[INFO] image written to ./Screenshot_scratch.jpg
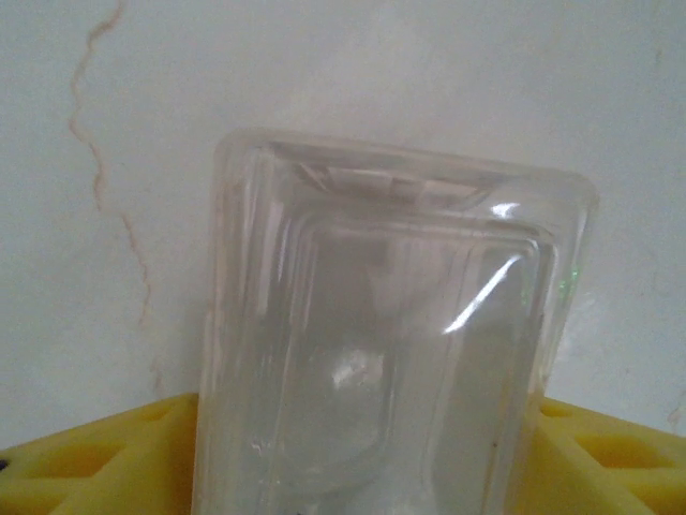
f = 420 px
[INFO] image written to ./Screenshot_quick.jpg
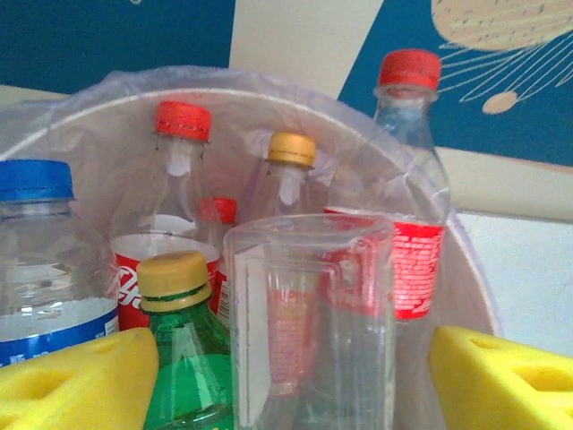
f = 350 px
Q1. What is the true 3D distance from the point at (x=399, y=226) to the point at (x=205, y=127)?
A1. 4.7 in.

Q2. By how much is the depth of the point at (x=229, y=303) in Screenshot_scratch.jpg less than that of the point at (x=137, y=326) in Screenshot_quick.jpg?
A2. 2.1 in.

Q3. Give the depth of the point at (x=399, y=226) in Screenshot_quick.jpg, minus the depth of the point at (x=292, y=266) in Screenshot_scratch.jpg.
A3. 1.5 in.

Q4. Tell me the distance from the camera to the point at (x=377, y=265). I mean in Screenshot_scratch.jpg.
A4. 4.9 in.

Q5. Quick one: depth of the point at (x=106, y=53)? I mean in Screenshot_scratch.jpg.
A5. 4.5 in.

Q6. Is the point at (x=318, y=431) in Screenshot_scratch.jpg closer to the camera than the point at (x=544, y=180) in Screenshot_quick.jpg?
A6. Yes.

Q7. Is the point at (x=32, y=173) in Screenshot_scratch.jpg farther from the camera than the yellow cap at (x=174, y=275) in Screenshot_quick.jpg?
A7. No.

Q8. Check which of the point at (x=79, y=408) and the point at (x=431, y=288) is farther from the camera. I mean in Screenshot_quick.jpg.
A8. The point at (x=431, y=288).

